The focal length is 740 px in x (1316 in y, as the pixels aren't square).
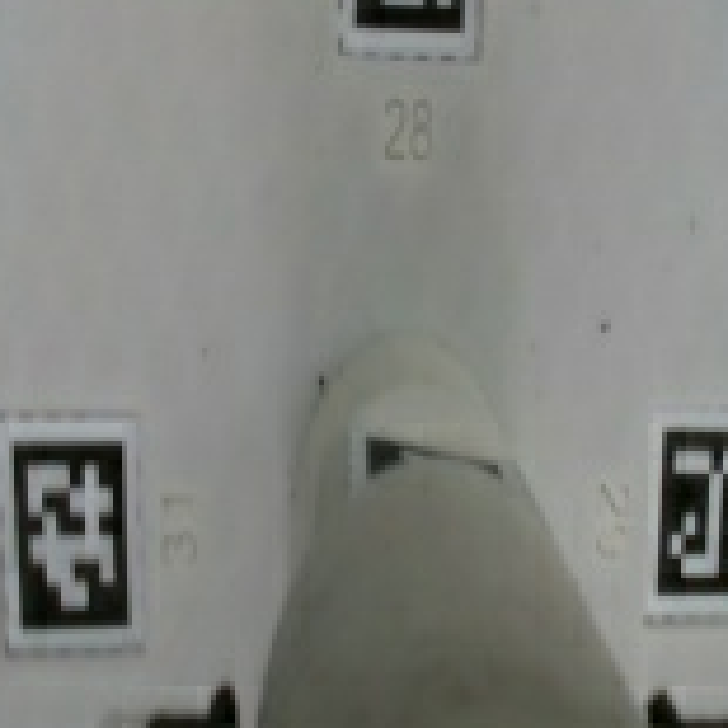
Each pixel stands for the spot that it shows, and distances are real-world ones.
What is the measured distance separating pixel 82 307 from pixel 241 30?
4.0 cm

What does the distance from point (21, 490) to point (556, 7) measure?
10.9 centimetres

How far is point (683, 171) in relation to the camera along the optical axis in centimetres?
13.9

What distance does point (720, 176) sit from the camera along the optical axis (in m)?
0.139

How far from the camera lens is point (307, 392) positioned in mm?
139

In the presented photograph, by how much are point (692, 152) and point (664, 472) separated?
0.035 meters

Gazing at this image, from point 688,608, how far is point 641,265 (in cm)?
4.1

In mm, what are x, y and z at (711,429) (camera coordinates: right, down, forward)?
(69, 7, 145)

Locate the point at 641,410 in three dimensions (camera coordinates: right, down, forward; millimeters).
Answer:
(54, 5, 143)

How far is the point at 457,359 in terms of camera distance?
0.140 meters

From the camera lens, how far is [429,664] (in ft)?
0.211

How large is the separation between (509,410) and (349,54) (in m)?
0.048

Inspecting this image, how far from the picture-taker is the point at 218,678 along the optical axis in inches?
5.65

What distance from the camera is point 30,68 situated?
0.426 feet

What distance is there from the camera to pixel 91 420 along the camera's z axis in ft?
0.449

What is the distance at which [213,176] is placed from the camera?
13.4 centimetres

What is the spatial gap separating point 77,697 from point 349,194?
0.242ft

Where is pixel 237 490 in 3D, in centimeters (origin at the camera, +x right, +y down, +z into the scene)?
(-2.4, 1.3, 14.0)
